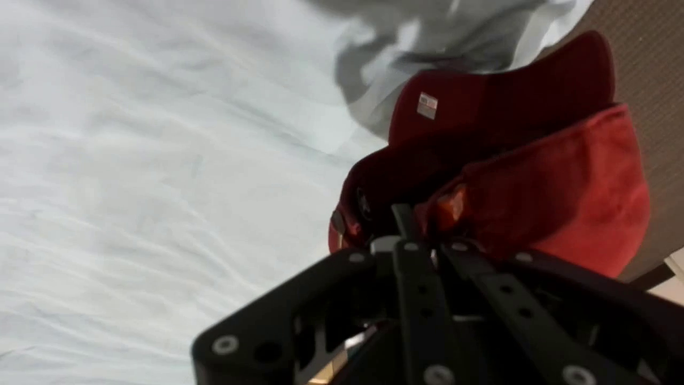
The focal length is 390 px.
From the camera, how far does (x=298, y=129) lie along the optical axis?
1.193 ft

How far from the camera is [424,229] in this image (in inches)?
5.69

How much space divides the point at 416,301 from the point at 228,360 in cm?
4.4

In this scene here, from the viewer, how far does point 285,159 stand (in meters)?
0.387

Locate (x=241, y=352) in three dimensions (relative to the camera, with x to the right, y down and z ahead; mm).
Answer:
(-22, 34, 84)

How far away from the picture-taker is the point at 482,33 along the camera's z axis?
0.320m

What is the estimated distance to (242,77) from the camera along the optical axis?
32.2 centimetres

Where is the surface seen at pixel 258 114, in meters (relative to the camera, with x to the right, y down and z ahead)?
(-0.076, -0.070, 0.349)

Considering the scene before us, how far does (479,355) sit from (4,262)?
55.0 centimetres

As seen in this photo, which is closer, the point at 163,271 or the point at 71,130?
the point at 71,130

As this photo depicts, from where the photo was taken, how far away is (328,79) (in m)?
0.332

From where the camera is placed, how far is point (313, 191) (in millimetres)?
422

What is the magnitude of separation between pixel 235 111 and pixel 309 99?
2.58 inches

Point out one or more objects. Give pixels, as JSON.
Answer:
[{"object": "pale sticker", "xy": [427, 105]}]

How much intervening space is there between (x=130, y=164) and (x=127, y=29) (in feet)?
0.431

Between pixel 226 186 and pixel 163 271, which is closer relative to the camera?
pixel 226 186

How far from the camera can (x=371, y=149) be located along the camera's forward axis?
0.391m

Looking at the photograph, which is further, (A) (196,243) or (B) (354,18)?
(A) (196,243)
